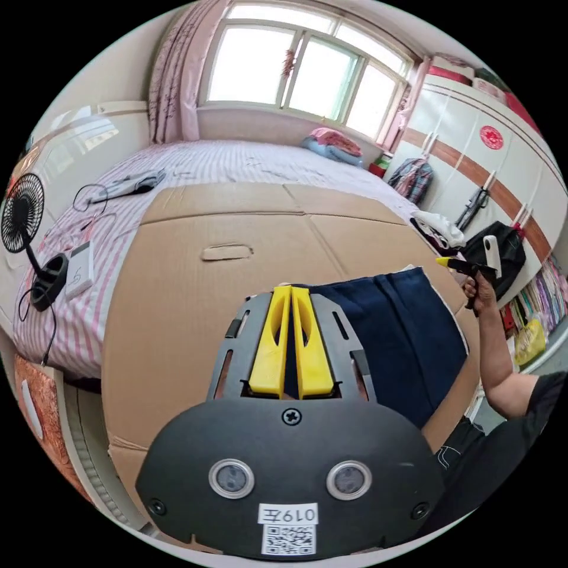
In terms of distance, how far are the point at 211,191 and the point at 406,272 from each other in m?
1.042

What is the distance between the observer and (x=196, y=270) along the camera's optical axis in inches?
17.69

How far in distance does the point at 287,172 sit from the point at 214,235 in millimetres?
1144

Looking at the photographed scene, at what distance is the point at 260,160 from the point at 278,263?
1543mm

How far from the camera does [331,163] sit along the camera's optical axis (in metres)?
2.017

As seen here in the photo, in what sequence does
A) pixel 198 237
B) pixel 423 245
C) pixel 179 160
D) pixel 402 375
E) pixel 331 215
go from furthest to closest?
pixel 179 160
pixel 423 245
pixel 331 215
pixel 198 237
pixel 402 375

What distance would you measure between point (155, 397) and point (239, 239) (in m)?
0.529

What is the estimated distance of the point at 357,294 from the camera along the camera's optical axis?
0.480 meters

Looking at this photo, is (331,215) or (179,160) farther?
(179,160)

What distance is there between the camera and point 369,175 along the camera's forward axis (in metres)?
2.164

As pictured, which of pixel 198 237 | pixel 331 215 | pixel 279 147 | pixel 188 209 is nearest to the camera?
pixel 198 237

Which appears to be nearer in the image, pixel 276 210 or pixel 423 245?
pixel 276 210

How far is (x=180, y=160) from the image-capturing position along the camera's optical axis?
3.797ft

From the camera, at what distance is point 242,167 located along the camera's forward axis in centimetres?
117.2

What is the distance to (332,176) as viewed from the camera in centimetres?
150.5

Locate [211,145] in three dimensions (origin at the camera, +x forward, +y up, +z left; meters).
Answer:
(1.640, 1.945, 1.050)

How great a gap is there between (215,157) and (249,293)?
68.31 inches

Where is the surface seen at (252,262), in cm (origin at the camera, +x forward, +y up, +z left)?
(51.2, 8.0, 11.2)

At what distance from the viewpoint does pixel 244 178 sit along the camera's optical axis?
102.2cm

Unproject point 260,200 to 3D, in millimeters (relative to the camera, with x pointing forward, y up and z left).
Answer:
(762, 434, 137)

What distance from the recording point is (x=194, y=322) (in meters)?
0.361

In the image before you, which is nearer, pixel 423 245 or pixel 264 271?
pixel 264 271

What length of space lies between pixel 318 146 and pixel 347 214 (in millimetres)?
2297
